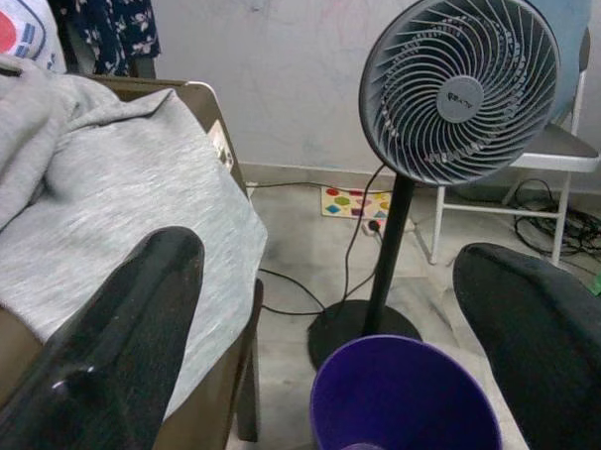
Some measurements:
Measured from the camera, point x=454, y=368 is 64.5 centimeters away.
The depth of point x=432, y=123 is 56.1 centimeters.
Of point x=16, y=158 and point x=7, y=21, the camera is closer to point x=16, y=158.
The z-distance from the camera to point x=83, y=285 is 17.6 centimeters.
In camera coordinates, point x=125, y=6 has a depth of 103.7 centimeters.
